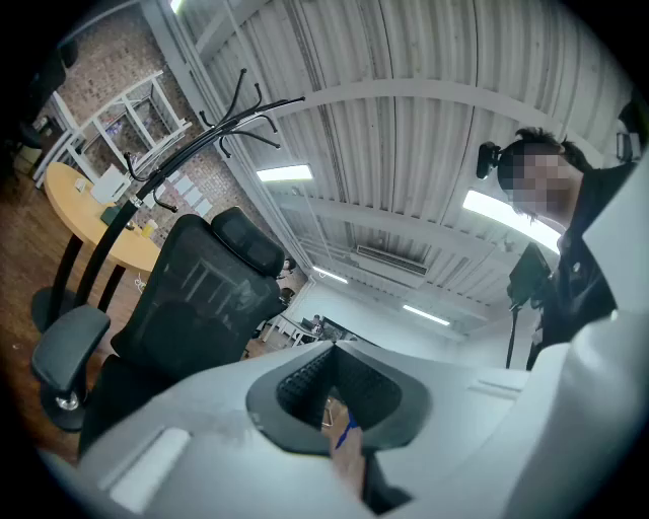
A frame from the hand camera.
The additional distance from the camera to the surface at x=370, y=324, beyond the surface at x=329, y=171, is 1.9m.
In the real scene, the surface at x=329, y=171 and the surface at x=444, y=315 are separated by 4.3m, point to point.
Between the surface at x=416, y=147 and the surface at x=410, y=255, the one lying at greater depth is the surface at x=410, y=255.
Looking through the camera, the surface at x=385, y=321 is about 3.9m away.
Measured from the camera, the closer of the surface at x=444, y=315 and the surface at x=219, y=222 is the surface at x=219, y=222.
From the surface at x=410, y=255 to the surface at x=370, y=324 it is 2.3m.
